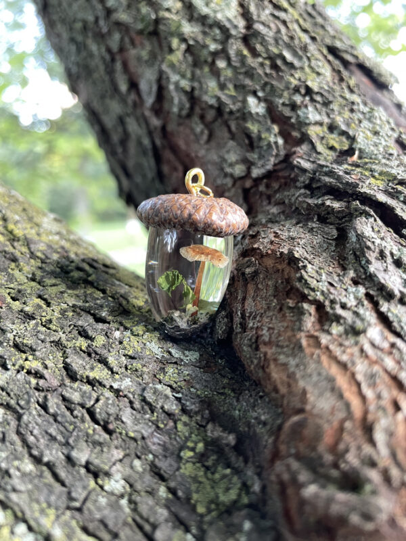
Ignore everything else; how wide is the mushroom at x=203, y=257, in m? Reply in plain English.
The real-world width of the mushroom at x=203, y=257 is close to 0.009 m.

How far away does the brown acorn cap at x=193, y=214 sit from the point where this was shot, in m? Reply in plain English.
The camera is separated from the brown acorn cap at x=193, y=214 by 0.093 m.

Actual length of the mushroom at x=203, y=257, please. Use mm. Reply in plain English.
At full length, the mushroom at x=203, y=257 measures close to 14 mm.

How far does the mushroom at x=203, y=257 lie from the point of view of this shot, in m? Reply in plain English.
The mushroom at x=203, y=257 sits 0.101 m from the camera.

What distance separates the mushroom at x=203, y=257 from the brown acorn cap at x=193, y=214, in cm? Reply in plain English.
As the crow flies, the mushroom at x=203, y=257 to the brown acorn cap at x=193, y=214 is 1.1 cm.

